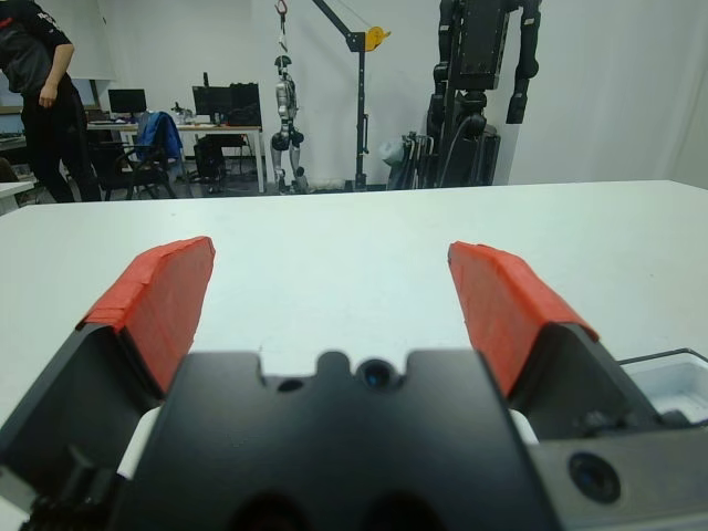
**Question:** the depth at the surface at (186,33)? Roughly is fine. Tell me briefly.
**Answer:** Maybe 348 cm.

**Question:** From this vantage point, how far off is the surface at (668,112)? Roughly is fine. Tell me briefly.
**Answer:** About 212 cm from the camera.

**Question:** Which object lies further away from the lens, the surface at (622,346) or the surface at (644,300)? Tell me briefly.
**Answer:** The surface at (644,300) lies farther out.

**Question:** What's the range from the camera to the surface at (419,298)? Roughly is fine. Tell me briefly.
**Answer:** Maybe 32 cm.

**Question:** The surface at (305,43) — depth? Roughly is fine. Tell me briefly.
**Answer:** Approximately 258 cm.

